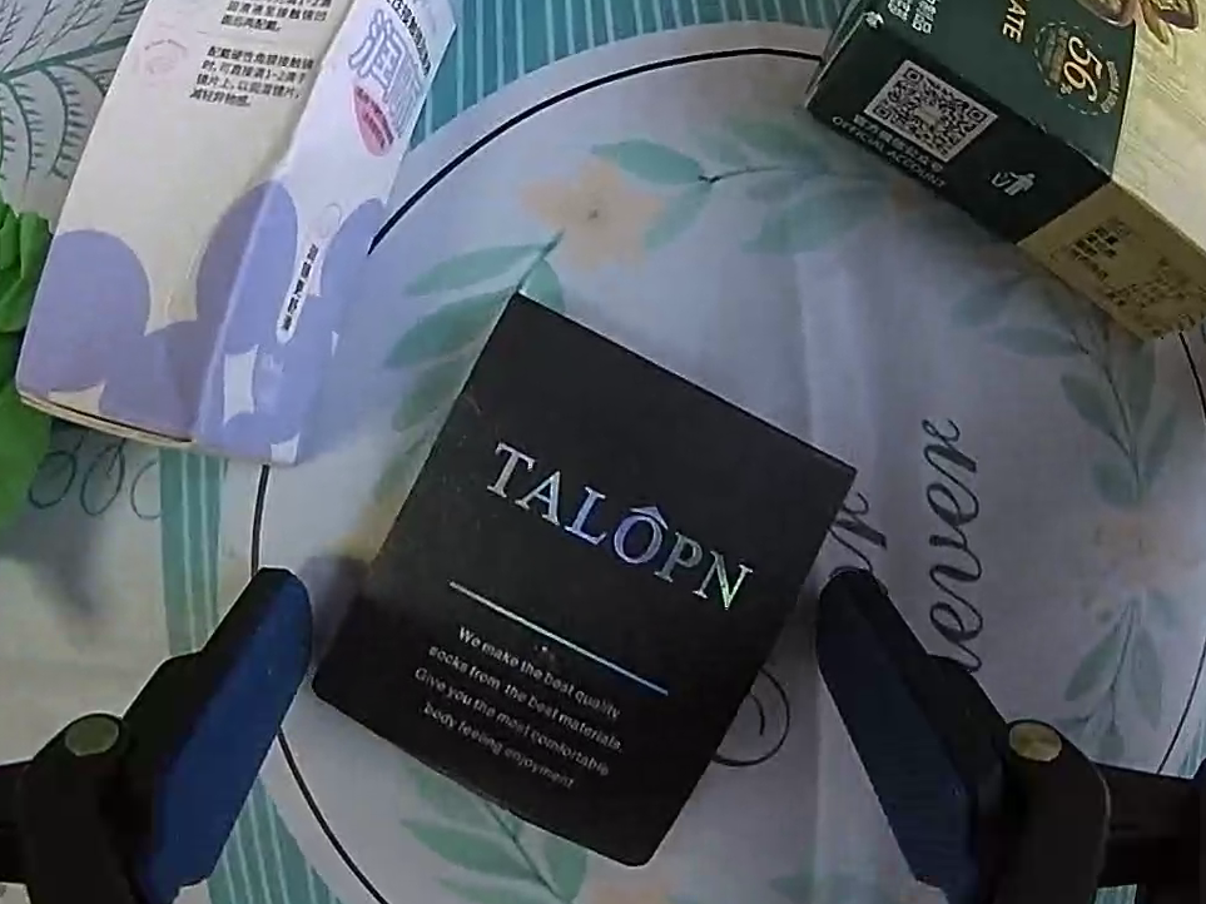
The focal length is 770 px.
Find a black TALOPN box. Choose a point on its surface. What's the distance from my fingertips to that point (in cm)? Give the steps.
Where the fingertips would meet: at (552, 581), depth ≈ 13.1 cm
Black TALOPN box: at (584, 574), depth ≈ 11.1 cm
Forward = object depth - fingertip depth = 11.1 - 13.1 = -2.0 cm
Right of the fingertips ≈ 0.5 cm
Down from the fingertips ≈ -0.6 cm
Total distance = √(forward² + right² + down²) = √((-2.0)² + 0.5² + (-0.6)²) = 2.1 cm
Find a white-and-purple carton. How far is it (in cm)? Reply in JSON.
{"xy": [258, 159], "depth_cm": 9.4}
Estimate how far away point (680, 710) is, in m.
0.11
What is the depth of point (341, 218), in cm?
11.1
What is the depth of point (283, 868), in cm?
11.1
